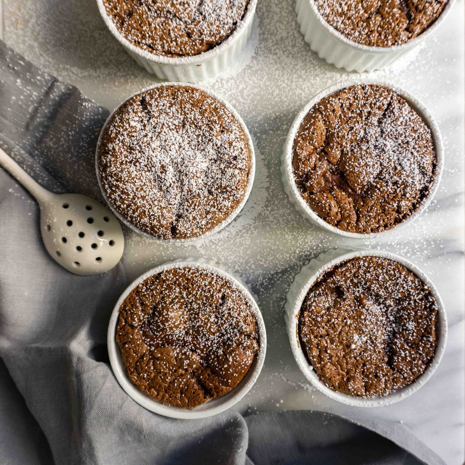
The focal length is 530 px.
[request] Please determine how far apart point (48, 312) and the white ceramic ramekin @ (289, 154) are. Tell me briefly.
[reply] Roughly 17.2 centimeters in a straight line.
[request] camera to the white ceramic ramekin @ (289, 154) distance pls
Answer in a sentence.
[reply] Its depth is about 29.4 centimeters.
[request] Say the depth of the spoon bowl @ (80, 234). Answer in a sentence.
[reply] The camera is 30.9 centimeters from the spoon bowl @ (80, 234).
